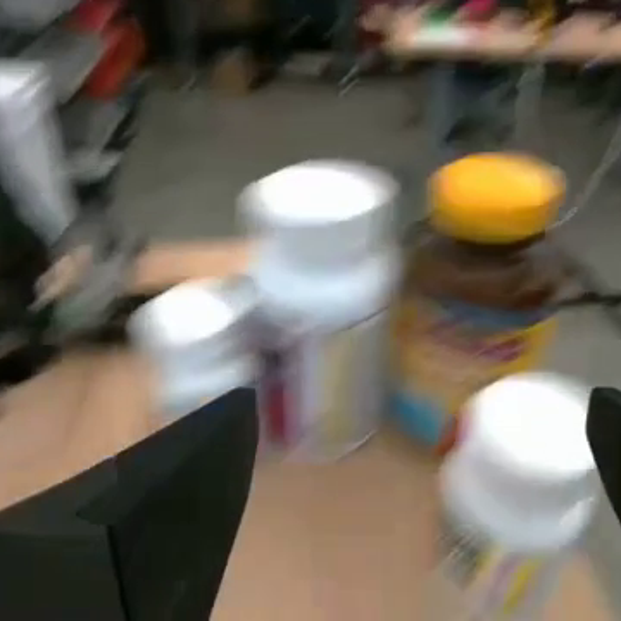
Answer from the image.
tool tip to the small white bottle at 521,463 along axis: 0.044 m
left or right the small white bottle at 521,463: right
